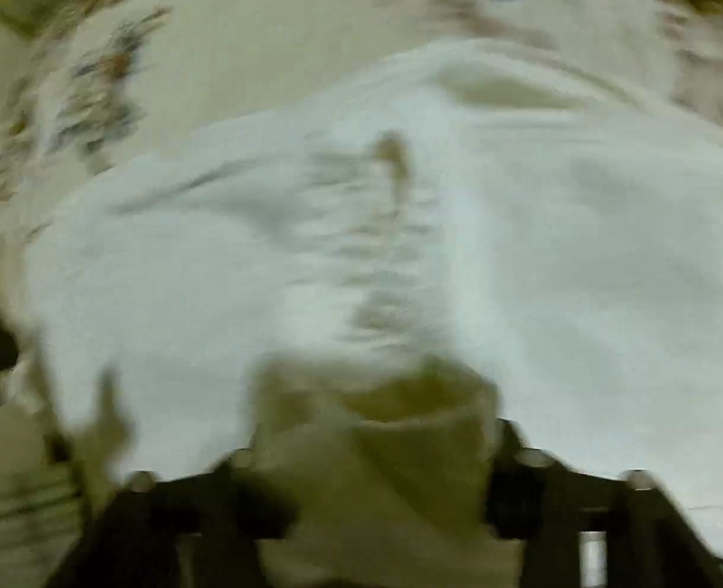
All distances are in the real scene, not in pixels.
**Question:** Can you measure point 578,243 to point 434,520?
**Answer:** Approx. 126 mm

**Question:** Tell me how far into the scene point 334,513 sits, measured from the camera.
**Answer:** Approx. 73 mm

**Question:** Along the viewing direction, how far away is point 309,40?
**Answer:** Approx. 203 mm

